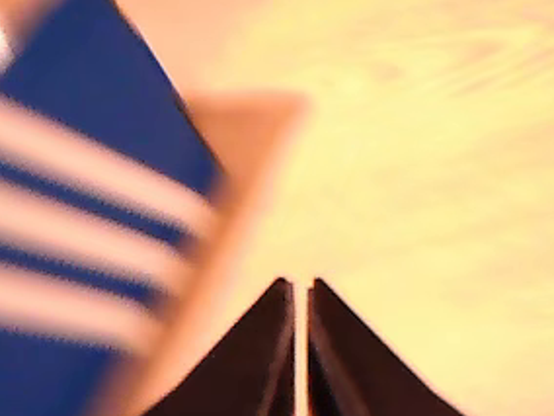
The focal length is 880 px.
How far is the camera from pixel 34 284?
284mm

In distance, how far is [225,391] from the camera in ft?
0.320

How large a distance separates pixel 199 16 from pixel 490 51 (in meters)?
0.170

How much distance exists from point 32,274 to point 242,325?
0.599ft

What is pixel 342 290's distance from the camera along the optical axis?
11.74 inches

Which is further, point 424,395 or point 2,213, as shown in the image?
point 2,213

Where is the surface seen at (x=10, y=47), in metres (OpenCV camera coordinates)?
(-0.082, -0.049, 0.269)

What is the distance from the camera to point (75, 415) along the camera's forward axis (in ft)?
0.988

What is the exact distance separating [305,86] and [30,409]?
0.569 feet

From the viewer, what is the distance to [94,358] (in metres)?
0.309

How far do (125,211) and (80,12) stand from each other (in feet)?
0.241

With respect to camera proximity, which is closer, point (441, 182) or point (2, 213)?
point (2, 213)

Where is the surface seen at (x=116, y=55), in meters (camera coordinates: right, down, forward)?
(-0.057, -0.054, 0.313)

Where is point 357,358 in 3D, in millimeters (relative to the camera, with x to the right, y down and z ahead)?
(9, 17, 106)

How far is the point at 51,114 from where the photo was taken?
11.25 inches

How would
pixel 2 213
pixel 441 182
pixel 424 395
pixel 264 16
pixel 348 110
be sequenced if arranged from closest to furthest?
pixel 424 395, pixel 2 213, pixel 441 182, pixel 348 110, pixel 264 16

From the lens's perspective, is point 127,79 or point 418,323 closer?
point 418,323

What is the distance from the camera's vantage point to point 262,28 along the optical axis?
42.5 cm

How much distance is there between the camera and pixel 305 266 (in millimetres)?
311

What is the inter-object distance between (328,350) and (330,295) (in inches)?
0.71

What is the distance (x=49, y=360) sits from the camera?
291 mm

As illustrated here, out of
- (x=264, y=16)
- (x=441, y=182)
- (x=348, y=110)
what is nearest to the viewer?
(x=441, y=182)

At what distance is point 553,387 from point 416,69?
154 mm
